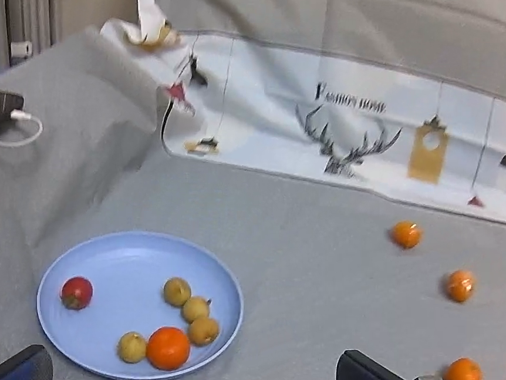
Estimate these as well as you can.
Input: Moving leftward in the image from the smaller yellow fruit at (203,329), is the gripper heading away from or toward the red fruit at (76,292)?
Output: Toward.
Input: Does moving the red fruit at (76,292) to the image centre require increasing its x-coordinate?
Output: Yes.
